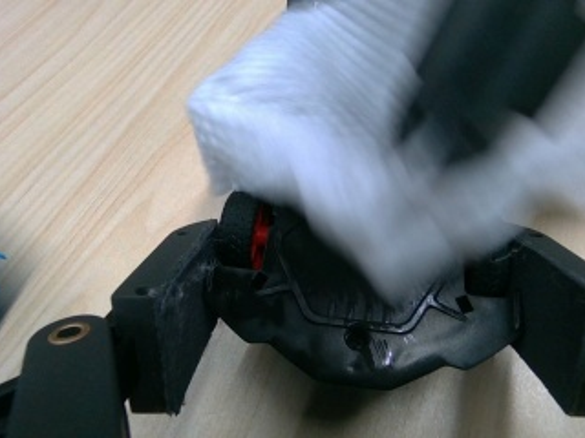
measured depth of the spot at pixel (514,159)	0.064 m.
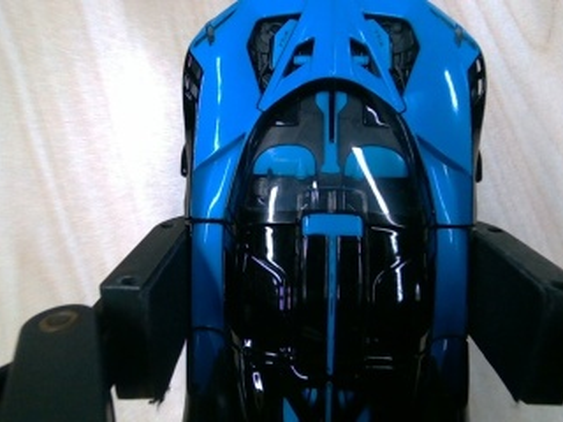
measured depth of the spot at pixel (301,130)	0.074 m.
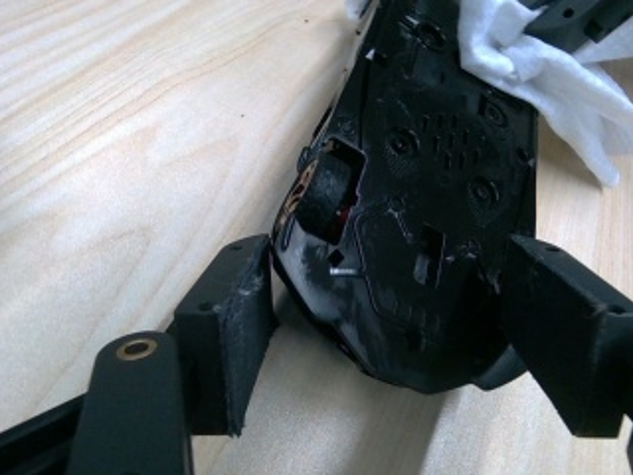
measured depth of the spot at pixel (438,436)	0.107 m.
